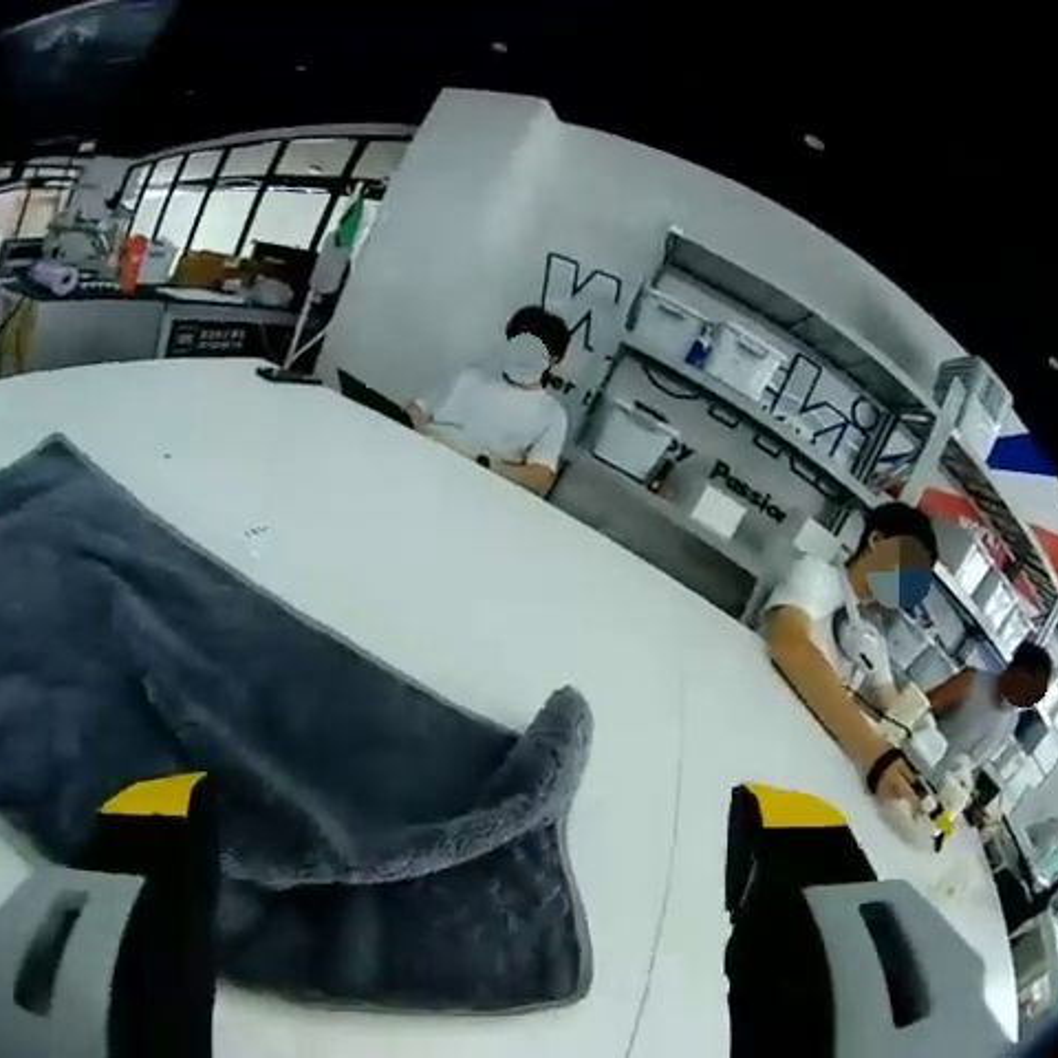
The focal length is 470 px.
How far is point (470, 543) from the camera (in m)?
0.639
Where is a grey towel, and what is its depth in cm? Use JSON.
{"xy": [327, 750], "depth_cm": 27.0}
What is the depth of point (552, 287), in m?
2.389
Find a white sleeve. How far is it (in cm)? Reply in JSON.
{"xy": [547, 446], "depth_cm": 163.3}
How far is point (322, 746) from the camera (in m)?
0.272
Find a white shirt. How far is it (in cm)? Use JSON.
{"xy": [503, 419], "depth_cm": 162.0}
